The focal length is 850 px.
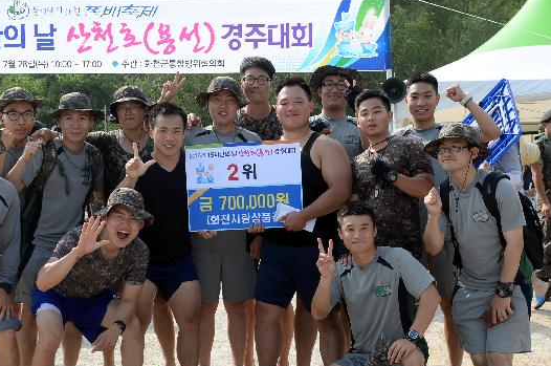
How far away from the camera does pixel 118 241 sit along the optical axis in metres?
5.16

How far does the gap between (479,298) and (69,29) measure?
880cm

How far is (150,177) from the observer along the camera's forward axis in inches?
224

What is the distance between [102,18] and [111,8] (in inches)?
7.6

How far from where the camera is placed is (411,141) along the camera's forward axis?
18.3 feet

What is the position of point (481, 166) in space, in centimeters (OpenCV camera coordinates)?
(127, -10, 536)

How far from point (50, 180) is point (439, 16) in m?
33.5

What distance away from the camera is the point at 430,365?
274 inches

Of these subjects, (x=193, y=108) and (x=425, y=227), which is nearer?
(x=425, y=227)

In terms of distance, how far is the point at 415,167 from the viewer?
555 cm

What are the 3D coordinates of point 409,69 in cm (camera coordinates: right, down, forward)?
(530, -450, 3457)

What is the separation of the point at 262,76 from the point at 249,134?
46 centimetres

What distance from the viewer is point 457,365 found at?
239 inches

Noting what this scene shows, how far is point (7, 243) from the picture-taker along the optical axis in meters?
5.31

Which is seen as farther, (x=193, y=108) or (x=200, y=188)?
(x=193, y=108)

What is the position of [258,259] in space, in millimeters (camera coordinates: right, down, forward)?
(-122, 536, 5979)

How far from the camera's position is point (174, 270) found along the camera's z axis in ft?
18.7

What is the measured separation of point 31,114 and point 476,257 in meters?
3.09

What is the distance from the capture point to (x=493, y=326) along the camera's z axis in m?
5.07

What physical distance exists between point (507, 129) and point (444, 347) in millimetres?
2022

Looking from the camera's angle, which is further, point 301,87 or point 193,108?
point 193,108
